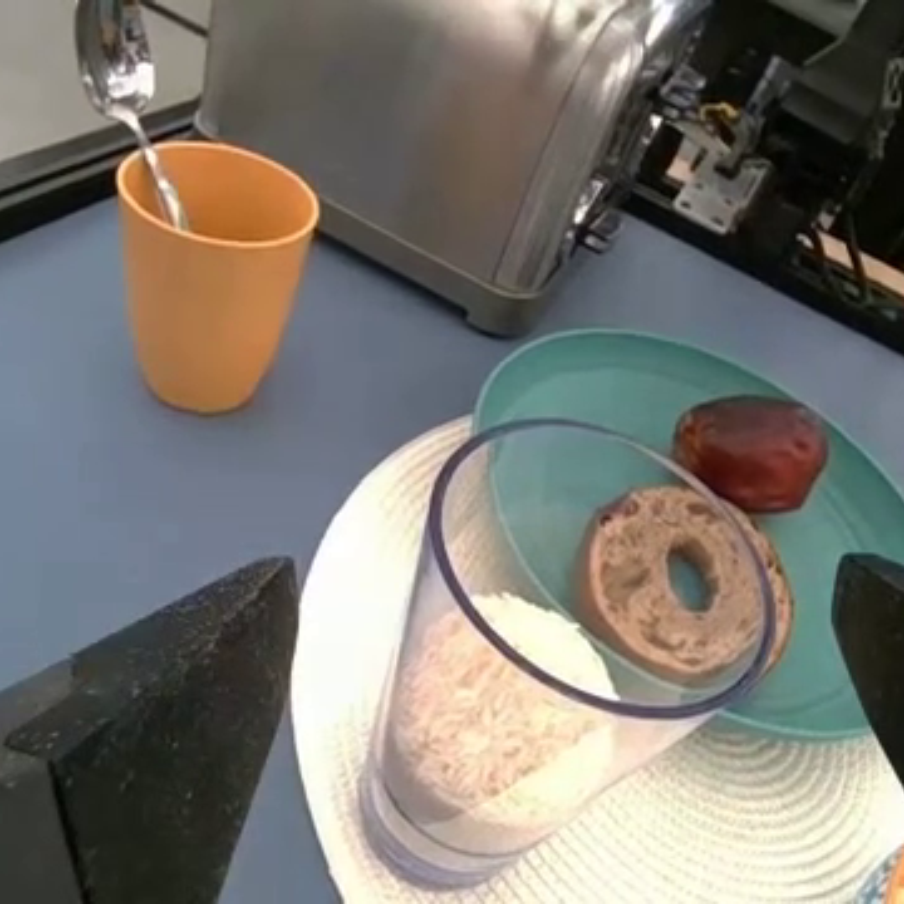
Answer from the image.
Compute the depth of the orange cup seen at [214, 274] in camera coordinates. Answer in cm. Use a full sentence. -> The orange cup seen at [214, 274] sits 32.3 centimetres from the camera.
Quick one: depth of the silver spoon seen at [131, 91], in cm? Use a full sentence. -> The estimated depth of the silver spoon seen at [131, 91] from the camera is 32.1 centimetres.
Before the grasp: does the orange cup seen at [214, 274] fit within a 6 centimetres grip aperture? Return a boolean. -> false
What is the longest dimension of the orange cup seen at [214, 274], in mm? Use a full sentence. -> The span of the orange cup seen at [214, 274] along its longest direction is 117 millimetres.
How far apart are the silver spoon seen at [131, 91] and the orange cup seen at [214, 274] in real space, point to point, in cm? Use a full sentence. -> The 3D distance between the silver spoon seen at [131, 91] and the orange cup seen at [214, 274] comes to 8.0 centimetres.
